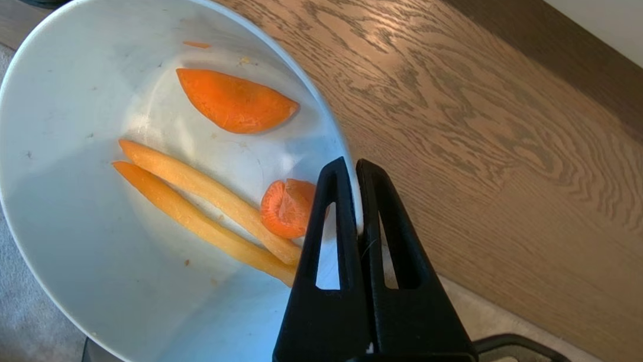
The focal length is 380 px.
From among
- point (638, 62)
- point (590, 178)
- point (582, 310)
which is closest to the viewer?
point (638, 62)

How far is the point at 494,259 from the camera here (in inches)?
31.26

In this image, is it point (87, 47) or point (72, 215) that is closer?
point (87, 47)

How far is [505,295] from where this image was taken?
0.82m

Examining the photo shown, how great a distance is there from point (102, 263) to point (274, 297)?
0.07 metres

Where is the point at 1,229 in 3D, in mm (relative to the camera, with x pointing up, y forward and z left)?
(-98, 758, 645)

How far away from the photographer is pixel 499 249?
78.7 cm

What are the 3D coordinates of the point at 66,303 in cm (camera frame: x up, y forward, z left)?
(-4.3, 13.1, 8.9)

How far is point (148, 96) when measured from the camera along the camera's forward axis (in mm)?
152

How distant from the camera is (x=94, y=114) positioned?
0.14 m

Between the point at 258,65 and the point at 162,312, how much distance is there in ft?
0.33

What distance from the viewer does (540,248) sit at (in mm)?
786

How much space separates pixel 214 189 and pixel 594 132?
78.9cm

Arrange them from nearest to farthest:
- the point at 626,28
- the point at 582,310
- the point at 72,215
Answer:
1. the point at 72,215
2. the point at 626,28
3. the point at 582,310

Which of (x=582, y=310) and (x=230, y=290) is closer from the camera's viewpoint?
(x=230, y=290)

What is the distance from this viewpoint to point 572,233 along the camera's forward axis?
774 millimetres

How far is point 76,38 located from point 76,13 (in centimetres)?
1.1

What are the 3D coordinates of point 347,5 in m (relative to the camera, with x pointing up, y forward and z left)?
(0.294, 0.638, -0.043)

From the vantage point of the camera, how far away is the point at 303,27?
2.129 feet

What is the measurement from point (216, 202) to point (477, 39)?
2.104ft

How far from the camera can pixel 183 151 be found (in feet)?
0.52

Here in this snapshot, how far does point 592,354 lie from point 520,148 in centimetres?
56.2

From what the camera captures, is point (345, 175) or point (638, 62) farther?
point (638, 62)
